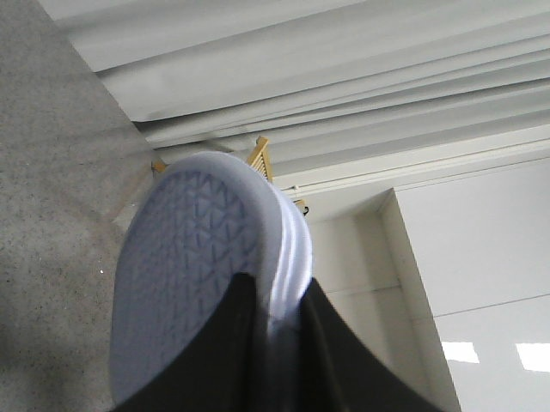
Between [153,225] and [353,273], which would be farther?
[353,273]

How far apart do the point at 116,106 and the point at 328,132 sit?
0.528m

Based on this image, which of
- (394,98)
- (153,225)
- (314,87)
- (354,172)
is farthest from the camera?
(354,172)

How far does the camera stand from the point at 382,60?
840mm

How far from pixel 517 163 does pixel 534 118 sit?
0.330 meters

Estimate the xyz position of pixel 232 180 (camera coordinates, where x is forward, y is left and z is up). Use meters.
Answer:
(0.135, 0.014, 0.003)

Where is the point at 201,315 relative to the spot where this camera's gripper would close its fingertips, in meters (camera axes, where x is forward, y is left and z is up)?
(0.027, 0.025, -0.010)

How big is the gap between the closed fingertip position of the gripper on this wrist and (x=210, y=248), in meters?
0.036

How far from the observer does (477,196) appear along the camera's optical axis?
4.948 feet

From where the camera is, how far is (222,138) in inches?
42.49

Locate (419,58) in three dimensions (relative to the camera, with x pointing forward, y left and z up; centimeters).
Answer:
(84.7, -28.6, 25.9)

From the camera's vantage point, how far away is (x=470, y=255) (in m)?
1.467

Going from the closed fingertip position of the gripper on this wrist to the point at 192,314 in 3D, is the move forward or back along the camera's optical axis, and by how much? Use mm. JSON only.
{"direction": "forward", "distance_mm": 32}

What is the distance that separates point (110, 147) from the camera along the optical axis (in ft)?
2.449

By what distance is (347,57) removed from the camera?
810mm

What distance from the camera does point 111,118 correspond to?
777 millimetres

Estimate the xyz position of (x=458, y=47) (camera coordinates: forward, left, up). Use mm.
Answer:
(838, -359, 277)

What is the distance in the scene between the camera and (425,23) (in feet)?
2.481

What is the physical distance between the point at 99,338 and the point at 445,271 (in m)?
1.214

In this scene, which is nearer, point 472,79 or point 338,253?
point 472,79

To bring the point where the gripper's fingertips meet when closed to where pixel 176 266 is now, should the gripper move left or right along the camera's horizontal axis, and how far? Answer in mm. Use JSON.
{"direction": "left", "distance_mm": 36}

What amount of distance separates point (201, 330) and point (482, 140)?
1.390m

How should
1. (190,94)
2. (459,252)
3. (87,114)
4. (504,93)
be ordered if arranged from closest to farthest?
(87,114), (190,94), (504,93), (459,252)

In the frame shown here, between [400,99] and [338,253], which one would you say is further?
[338,253]

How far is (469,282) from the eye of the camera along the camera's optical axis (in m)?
1.447

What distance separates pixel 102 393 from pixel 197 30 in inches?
21.44

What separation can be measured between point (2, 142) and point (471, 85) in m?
0.954
